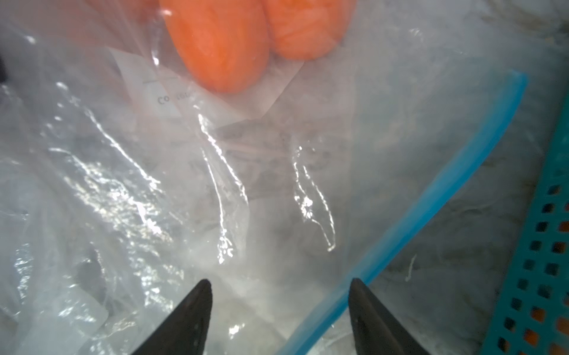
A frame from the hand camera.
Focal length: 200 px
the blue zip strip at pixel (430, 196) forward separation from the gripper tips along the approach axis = 58 millimeters
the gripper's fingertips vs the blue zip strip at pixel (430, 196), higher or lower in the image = lower
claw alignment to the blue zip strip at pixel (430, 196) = right 105 millimeters; up 13 millimeters
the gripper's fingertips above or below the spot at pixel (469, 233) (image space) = below
